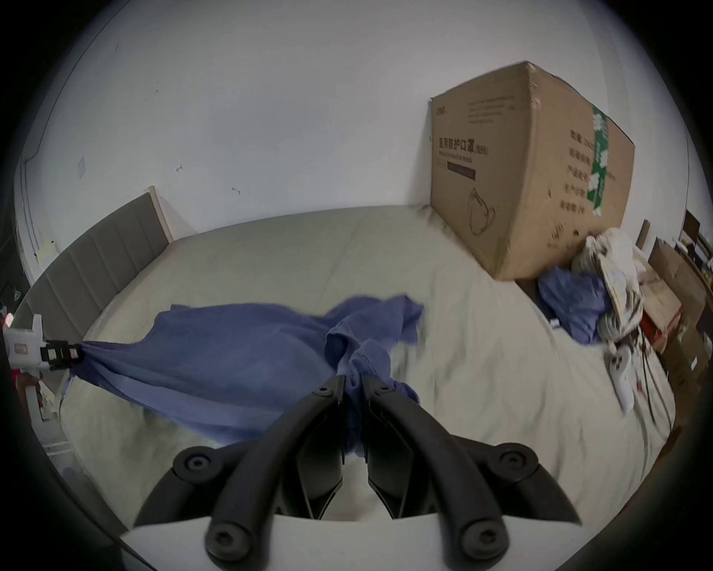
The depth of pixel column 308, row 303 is 16.5 inches.
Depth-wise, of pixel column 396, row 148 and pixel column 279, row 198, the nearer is pixel column 396, row 148.
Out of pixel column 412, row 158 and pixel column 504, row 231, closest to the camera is pixel column 504, row 231.
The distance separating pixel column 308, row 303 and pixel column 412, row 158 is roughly 30.9 inches.
